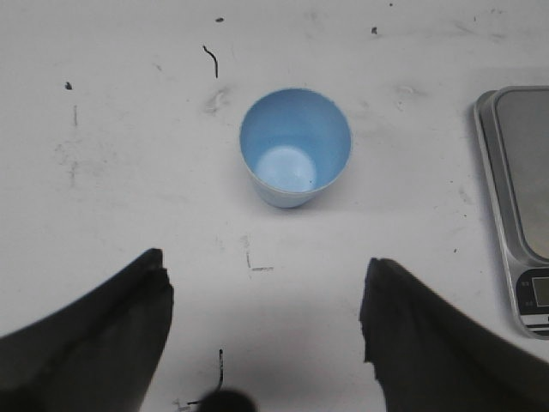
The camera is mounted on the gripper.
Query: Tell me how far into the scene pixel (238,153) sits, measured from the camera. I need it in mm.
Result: 359
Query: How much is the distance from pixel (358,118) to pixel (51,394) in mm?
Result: 343
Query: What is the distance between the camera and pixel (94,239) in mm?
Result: 329
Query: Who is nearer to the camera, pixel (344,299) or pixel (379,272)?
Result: pixel (379,272)
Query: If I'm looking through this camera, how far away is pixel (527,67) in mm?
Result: 399
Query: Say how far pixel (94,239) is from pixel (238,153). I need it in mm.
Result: 133
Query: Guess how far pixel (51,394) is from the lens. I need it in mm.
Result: 63
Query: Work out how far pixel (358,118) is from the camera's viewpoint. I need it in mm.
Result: 375
